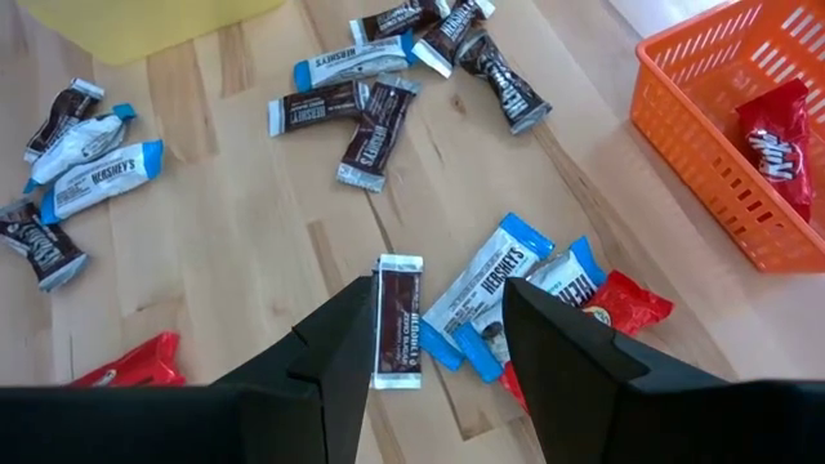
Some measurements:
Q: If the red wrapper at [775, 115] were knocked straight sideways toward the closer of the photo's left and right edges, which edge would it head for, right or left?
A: right
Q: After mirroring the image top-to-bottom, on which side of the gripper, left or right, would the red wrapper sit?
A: right
